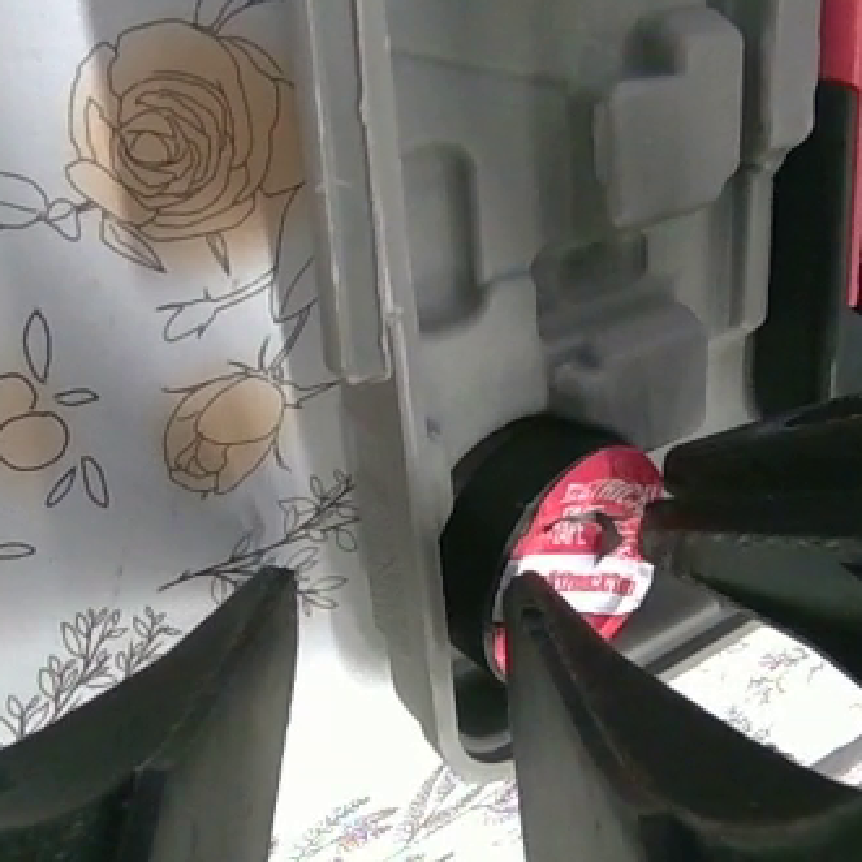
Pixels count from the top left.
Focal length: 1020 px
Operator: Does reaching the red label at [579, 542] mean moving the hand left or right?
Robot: right
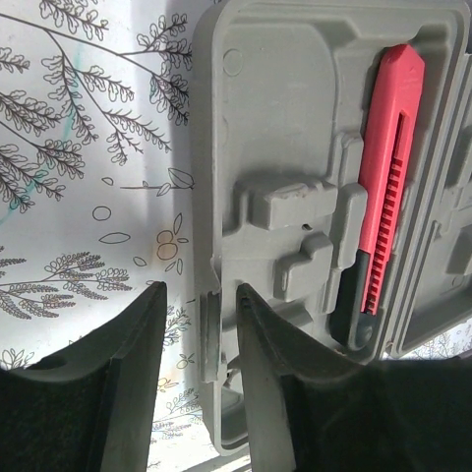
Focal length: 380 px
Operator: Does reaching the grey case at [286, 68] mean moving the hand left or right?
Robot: right
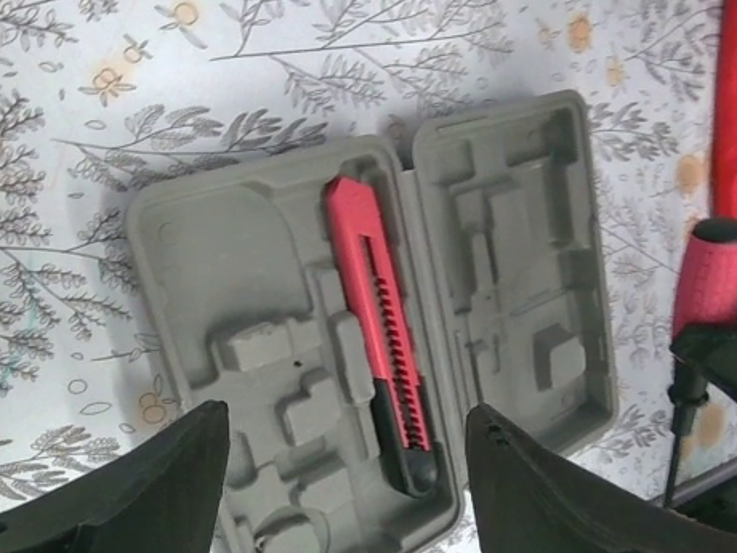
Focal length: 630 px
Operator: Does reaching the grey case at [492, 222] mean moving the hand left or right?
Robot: right
